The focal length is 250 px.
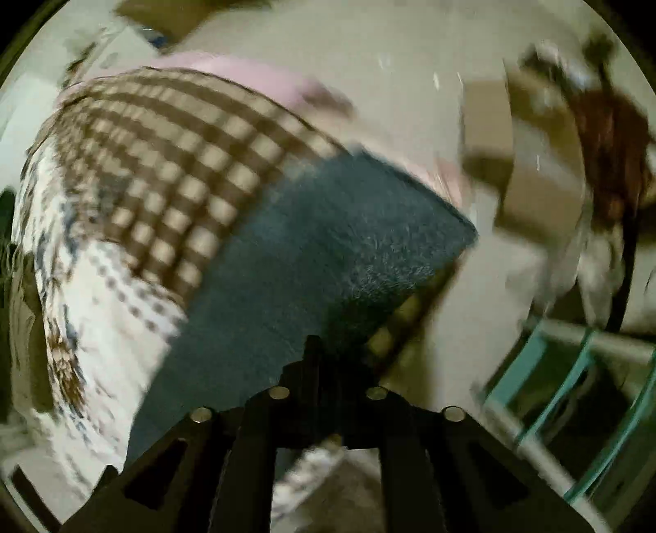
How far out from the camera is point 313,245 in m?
0.129

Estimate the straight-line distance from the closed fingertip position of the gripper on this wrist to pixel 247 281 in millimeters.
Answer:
55

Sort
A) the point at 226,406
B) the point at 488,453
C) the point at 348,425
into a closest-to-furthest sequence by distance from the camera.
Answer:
1. the point at 488,453
2. the point at 348,425
3. the point at 226,406

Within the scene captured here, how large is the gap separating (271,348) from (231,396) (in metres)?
0.039

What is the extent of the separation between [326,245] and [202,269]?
0.078 meters

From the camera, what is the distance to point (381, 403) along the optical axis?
6.8cm

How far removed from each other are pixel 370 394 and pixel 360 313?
0.052m

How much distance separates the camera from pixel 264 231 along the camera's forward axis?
136 millimetres

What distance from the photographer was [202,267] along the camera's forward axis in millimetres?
142

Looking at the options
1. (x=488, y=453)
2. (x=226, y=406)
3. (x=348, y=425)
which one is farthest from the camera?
(x=226, y=406)

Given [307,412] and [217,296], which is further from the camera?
[217,296]

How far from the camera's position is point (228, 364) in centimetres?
12.6

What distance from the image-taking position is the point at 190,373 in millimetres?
130

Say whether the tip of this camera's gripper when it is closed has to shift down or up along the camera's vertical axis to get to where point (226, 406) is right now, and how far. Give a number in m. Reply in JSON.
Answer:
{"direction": "down", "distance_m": 0.037}

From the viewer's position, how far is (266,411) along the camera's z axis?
2.56 inches

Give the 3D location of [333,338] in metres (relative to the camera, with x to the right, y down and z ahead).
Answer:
(0.004, 0.029, 0.119)

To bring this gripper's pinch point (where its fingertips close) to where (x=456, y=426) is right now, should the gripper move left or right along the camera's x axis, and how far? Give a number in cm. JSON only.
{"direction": "right", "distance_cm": 3.5}

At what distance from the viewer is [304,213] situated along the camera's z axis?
5.28 inches

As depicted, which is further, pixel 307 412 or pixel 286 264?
pixel 286 264

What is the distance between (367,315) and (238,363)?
7.2 centimetres

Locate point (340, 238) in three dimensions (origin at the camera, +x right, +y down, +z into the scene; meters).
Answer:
(0.007, -0.020, 0.128)

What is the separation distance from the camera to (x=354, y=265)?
124mm

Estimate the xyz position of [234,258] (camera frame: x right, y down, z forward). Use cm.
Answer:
(-5.1, -1.1, 13.7)

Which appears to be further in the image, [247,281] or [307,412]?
[247,281]

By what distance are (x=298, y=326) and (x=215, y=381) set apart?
0.201 ft

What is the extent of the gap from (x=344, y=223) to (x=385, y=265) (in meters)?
0.031

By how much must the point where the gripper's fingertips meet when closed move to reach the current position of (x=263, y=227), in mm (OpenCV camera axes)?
(-36, -64, 8)
